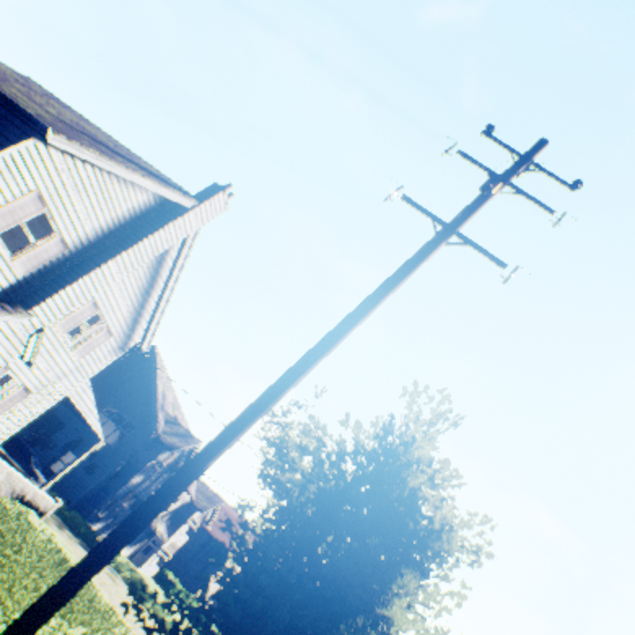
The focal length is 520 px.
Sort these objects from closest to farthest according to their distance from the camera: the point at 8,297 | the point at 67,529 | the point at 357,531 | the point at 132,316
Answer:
the point at 357,531, the point at 8,297, the point at 132,316, the point at 67,529

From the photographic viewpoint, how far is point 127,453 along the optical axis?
3602 centimetres

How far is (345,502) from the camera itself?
8.16 metres

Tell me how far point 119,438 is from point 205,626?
49375 millimetres

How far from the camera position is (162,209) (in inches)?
802

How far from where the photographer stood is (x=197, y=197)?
21.2m

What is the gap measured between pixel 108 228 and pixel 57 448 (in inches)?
903

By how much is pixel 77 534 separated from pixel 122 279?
787 inches

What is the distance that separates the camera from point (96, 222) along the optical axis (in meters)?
18.5

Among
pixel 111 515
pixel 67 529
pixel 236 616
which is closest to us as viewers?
pixel 236 616

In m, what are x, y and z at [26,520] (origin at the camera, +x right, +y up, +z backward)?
(-11.45, -8.22, -21.92)

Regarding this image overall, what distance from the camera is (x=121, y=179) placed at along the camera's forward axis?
18.3 meters

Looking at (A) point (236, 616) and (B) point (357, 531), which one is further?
(B) point (357, 531)

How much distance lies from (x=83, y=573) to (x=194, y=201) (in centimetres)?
1721

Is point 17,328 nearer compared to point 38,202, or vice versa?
point 38,202

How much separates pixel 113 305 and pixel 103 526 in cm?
2191

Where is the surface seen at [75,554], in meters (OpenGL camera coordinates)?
(-10.94, -10.99, -24.75)

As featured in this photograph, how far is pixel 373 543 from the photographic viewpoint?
20.7 ft

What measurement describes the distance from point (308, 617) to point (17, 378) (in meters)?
16.9

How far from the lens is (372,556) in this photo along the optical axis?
262 inches

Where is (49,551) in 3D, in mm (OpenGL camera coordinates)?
(-10521, -9416, -21629)

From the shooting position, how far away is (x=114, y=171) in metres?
17.4

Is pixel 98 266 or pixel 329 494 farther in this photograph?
pixel 98 266
